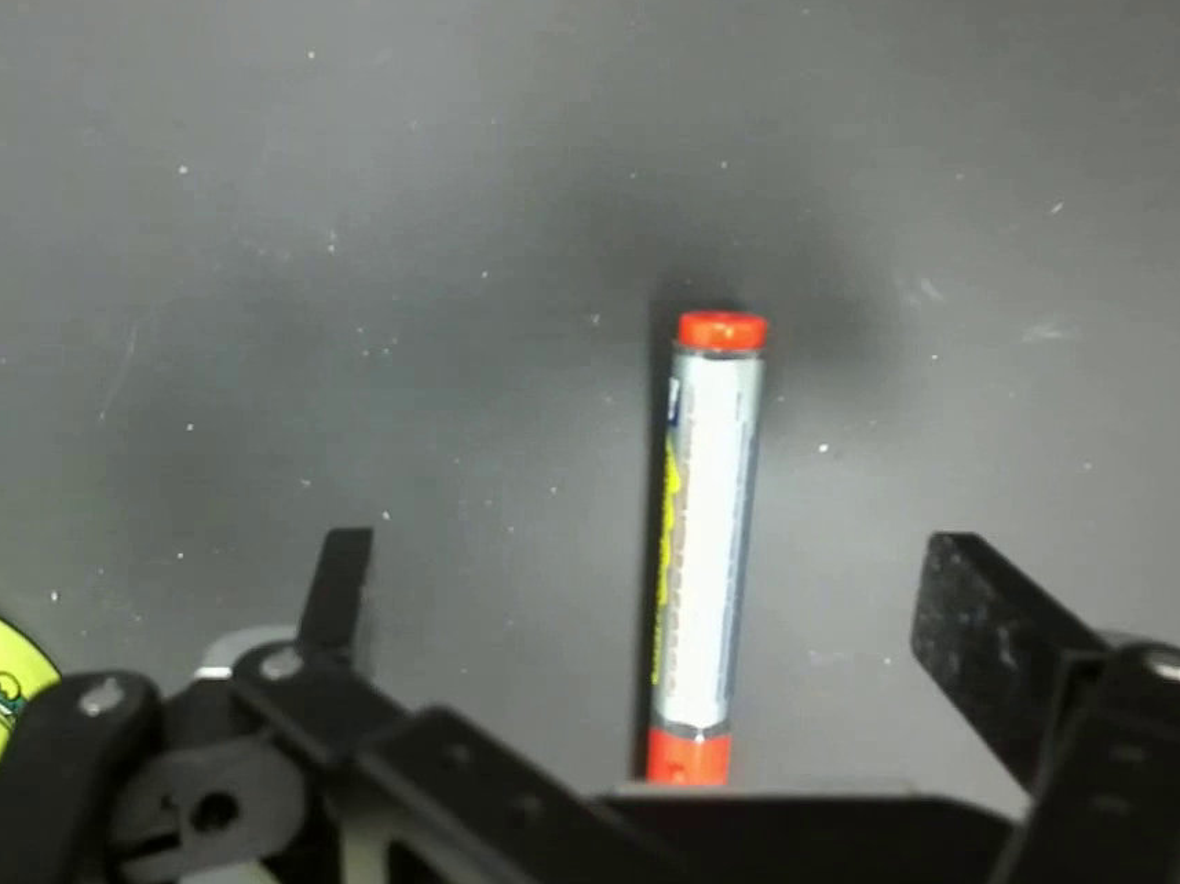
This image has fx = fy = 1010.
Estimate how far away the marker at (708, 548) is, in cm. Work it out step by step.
True size ≈ 1.8 cm
Edge pixels: (657, 544), (745, 552)
Size in the image = √((745 − 657)² + (552 − 544)²) = 88 px
Distance = focal length × true size / size in the image = 1010 × 1.8 / 88 = 20.7 cm
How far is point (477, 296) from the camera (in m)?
0.219
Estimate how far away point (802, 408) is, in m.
0.221
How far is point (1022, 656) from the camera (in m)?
0.131
